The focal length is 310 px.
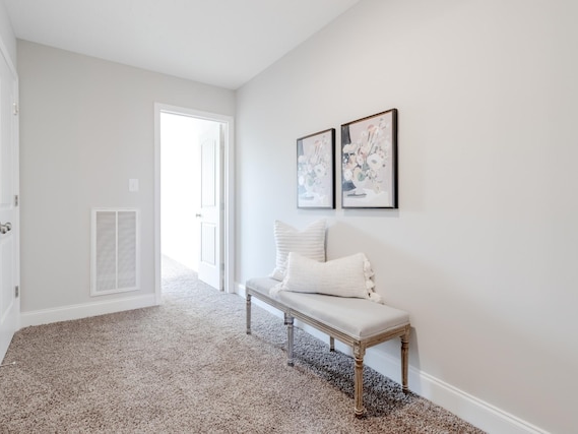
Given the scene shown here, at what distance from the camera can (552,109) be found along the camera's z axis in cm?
126

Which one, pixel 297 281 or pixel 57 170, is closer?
pixel 297 281

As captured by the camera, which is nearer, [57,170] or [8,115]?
[8,115]

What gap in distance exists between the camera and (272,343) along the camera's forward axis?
2.31 m

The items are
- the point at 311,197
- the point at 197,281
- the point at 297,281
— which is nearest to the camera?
the point at 297,281

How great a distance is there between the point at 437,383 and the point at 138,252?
106 inches

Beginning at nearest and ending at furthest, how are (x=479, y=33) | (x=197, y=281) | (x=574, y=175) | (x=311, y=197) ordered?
(x=574, y=175) < (x=479, y=33) < (x=311, y=197) < (x=197, y=281)

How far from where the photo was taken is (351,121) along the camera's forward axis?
2089 millimetres

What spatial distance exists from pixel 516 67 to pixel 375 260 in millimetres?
1177

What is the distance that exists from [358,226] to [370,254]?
206mm

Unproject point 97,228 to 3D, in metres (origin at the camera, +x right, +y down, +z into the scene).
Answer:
(-1.76, 0.10, 2.84)

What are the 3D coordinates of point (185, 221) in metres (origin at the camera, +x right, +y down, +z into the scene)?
(-1.79, 0.07, 5.37)

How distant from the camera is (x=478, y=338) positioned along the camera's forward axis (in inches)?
58.9

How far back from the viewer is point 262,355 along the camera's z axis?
2119 mm

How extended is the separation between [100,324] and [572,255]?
3103 mm

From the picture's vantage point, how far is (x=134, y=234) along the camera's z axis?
9.91ft

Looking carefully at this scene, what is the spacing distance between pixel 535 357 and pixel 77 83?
12.0 ft

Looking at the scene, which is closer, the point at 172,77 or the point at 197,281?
the point at 172,77

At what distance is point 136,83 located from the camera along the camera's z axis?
2996 mm

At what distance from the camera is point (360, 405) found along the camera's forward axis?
1.50m

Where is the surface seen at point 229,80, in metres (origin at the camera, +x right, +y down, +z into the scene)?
(-0.63, -1.43, 3.28)

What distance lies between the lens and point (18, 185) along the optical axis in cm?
247

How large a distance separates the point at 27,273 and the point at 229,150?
2.15 metres
